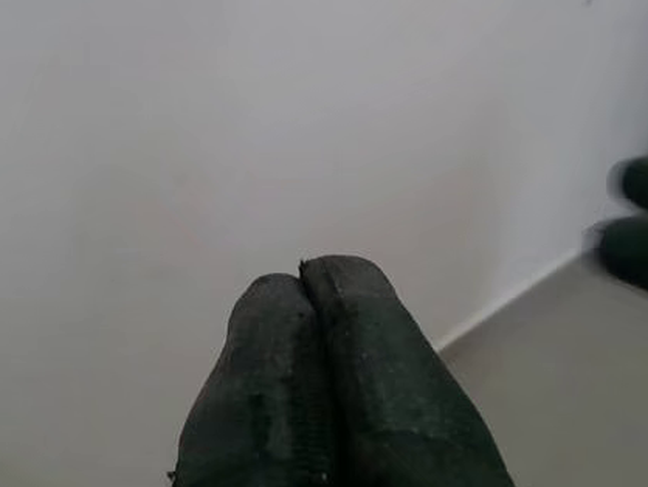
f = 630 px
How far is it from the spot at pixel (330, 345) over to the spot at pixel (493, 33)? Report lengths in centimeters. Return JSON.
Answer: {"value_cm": 85.3}
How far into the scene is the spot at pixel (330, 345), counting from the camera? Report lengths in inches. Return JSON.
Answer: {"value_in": 2.9}
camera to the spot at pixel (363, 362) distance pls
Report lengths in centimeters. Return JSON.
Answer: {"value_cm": 6.9}
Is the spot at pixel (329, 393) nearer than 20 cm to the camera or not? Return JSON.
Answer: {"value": true}
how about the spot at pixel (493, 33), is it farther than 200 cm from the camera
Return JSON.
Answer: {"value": false}
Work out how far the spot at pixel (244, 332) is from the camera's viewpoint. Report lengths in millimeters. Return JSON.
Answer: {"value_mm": 77}
